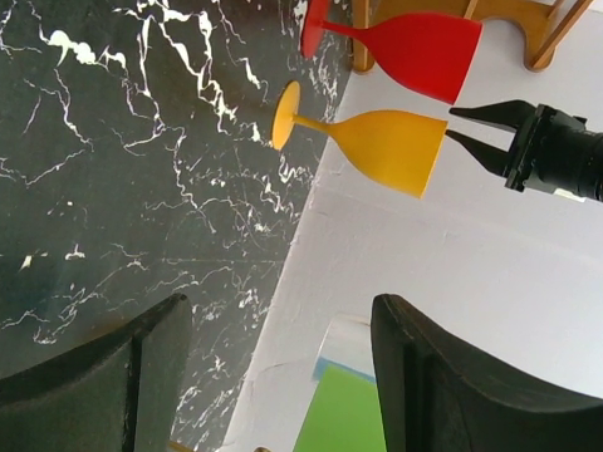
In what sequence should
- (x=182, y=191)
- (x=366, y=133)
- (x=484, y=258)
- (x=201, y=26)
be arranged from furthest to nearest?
(x=484, y=258) → (x=366, y=133) → (x=182, y=191) → (x=201, y=26)

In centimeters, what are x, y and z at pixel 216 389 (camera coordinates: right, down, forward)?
(-11.3, 21.9, 65.2)

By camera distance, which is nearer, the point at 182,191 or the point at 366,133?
the point at 182,191

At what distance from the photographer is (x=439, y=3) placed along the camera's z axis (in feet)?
2.666

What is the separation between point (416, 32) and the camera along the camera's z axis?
482 millimetres

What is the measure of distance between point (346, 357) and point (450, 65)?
0.297 meters

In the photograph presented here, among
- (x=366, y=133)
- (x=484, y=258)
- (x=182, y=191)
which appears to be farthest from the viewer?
(x=484, y=258)

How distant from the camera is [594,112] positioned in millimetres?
787

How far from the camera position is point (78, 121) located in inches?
9.02

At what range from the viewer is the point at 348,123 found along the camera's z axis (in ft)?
1.682

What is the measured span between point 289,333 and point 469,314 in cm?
29.9

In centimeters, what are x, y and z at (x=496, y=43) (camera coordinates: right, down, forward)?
(32.1, -30.0, 81.4)

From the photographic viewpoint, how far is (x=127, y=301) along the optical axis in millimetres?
332

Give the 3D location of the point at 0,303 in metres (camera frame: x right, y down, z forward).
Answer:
(-0.133, 0.034, 0.218)

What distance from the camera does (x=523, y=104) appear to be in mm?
450

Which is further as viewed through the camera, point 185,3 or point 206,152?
point 206,152

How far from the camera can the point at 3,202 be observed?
0.201 m

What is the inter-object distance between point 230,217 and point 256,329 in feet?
1.133

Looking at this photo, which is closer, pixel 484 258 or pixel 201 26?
pixel 201 26

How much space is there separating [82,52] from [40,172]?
5.5 centimetres

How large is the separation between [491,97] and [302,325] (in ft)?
1.609

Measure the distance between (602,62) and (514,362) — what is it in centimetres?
50.2

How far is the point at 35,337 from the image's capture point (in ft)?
0.815
